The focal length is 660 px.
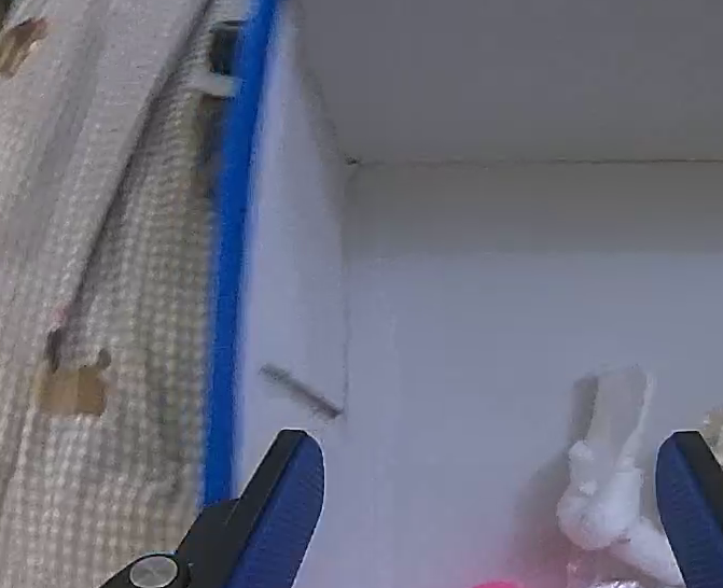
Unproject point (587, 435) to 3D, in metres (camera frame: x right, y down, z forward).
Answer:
(0.081, 0.052, 0.228)

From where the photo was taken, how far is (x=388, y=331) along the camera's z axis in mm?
264

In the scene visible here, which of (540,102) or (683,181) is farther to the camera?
(683,181)

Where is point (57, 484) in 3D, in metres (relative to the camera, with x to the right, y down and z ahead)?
(-0.143, 0.086, 0.276)

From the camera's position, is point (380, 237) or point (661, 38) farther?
point (380, 237)

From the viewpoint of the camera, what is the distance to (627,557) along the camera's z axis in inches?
7.81

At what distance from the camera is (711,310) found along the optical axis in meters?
0.238

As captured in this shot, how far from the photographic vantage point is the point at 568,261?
25.7cm

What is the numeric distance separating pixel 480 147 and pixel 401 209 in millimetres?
42

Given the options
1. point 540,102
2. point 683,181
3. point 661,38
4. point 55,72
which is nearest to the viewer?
point 661,38

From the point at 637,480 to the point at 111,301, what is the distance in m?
0.254

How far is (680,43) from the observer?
188 mm

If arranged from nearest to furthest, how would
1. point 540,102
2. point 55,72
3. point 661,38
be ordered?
point 661,38, point 540,102, point 55,72

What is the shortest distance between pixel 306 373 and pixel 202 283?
133 millimetres

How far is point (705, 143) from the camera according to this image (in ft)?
0.796

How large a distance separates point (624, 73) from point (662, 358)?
11.0 cm

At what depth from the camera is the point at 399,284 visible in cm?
26.9

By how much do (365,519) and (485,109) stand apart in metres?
0.161

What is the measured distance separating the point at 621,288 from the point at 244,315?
0.160 meters

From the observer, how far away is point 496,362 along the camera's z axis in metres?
0.251

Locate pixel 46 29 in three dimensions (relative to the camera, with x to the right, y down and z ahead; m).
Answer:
(-0.206, -0.160, 0.364)

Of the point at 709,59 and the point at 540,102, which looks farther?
the point at 540,102

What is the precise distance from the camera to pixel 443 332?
0.850ft
